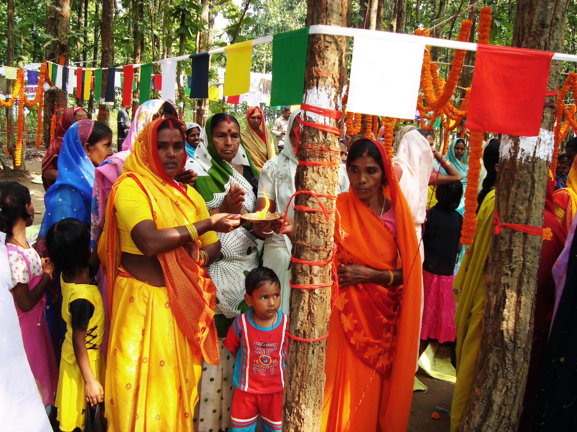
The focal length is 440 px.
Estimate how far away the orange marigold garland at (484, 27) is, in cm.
252.7
